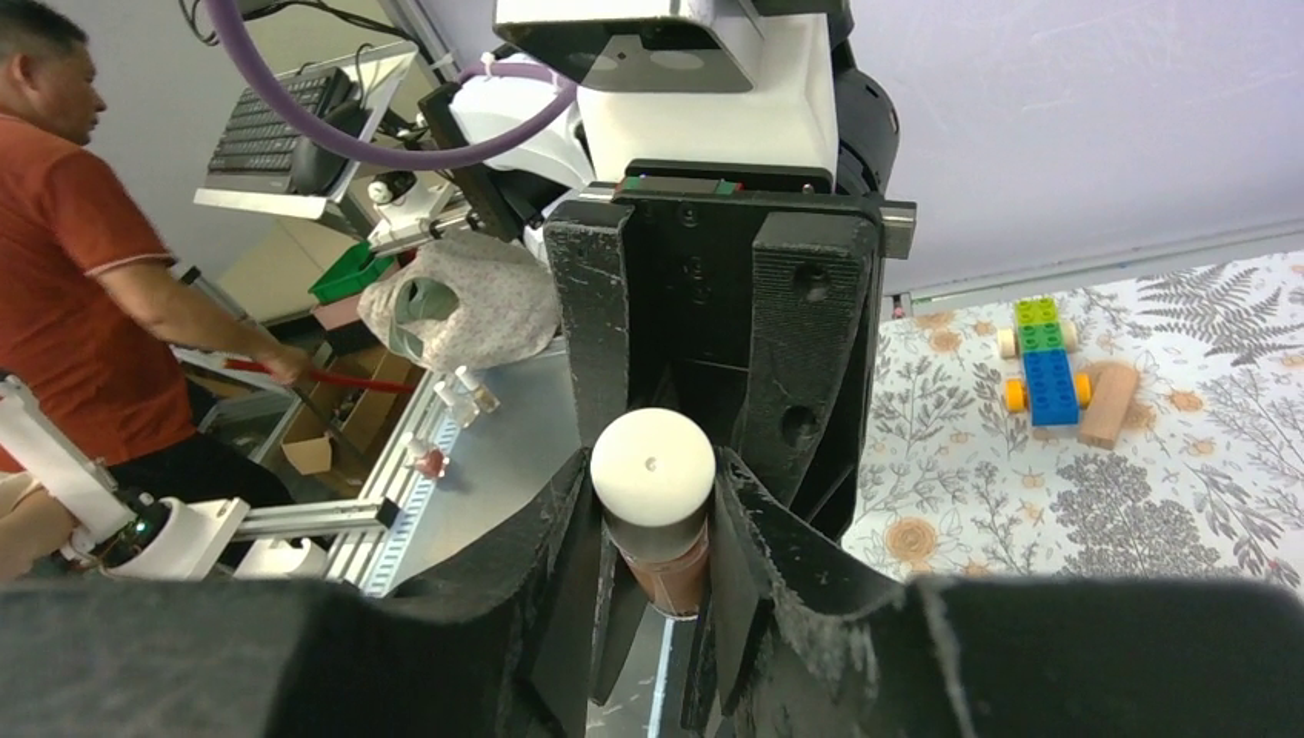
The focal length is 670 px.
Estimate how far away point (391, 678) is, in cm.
3.7
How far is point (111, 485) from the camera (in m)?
0.803
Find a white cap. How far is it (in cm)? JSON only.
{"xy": [654, 454], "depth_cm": 12.6}
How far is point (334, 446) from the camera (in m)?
2.049
